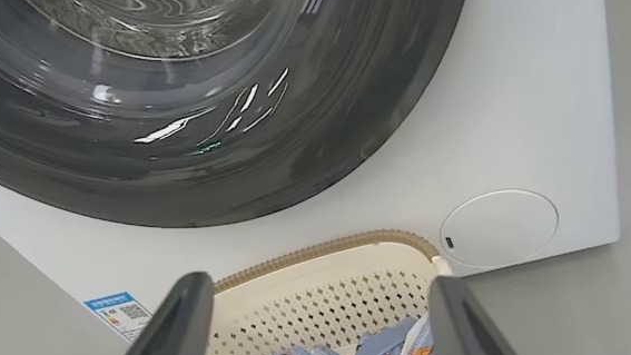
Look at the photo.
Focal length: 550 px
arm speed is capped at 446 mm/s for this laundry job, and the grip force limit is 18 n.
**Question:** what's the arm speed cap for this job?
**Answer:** 446 mm/s

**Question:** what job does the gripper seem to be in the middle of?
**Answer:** it looks like it's doing the laundry at a washing machine.

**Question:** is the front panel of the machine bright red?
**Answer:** no, it's white

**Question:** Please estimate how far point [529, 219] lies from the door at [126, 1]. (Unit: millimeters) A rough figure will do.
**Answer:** 392 mm.

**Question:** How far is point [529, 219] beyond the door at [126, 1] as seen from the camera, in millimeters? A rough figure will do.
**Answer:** 71 mm.

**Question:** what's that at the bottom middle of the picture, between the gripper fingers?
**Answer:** it's a cream basket with small holes in it and some fabric inside.

